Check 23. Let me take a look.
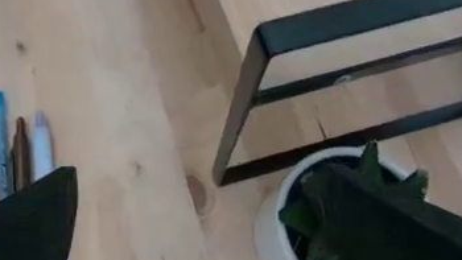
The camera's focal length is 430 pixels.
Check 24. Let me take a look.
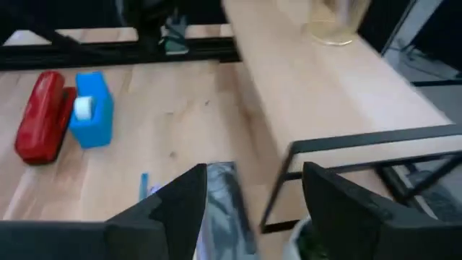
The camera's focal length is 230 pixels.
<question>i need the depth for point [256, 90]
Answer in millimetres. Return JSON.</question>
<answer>{"value_mm": 269}</answer>
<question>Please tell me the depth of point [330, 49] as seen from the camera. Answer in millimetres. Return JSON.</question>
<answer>{"value_mm": 335}</answer>
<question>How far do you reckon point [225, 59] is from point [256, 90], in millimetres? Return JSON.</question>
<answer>{"value_mm": 334}</answer>
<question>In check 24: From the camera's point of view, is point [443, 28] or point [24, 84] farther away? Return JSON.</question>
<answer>{"value": "point [443, 28]"}</answer>
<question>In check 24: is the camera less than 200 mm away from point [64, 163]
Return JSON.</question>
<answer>{"value": false}</answer>
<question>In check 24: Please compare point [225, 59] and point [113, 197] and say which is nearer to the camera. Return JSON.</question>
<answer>{"value": "point [113, 197]"}</answer>
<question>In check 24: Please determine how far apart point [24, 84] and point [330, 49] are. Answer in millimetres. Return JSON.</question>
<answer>{"value_mm": 593}</answer>
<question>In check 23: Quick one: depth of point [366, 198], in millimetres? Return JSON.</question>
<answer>{"value_mm": 93}</answer>
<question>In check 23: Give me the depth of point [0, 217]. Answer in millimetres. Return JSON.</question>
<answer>{"value_mm": 70}</answer>
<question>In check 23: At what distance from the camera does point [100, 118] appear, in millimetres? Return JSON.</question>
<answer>{"value_mm": 297}</answer>
